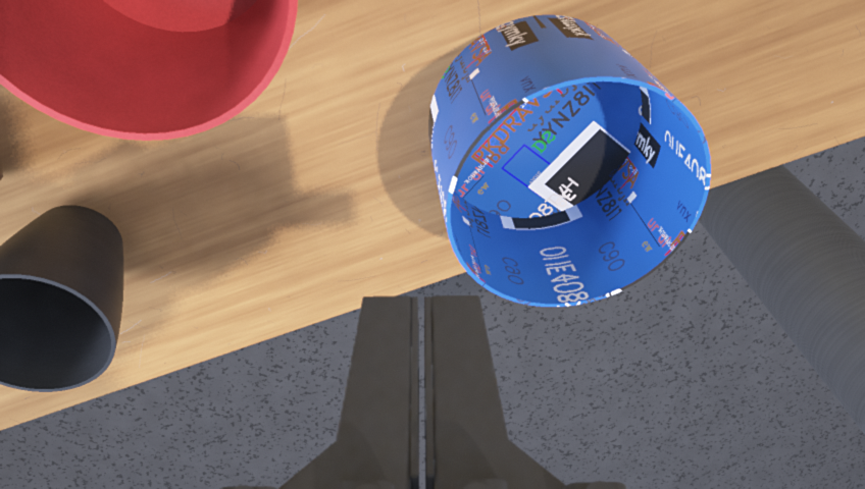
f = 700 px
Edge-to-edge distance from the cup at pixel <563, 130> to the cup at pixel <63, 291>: 0.102 m
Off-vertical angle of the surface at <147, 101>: 3 deg
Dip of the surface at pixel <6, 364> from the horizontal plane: 84 deg
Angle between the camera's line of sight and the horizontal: 54 deg
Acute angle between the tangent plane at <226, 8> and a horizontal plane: 0 deg
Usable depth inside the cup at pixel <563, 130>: 0.047 m
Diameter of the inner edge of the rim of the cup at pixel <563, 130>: 0.073 m
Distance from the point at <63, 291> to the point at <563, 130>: 0.181 m
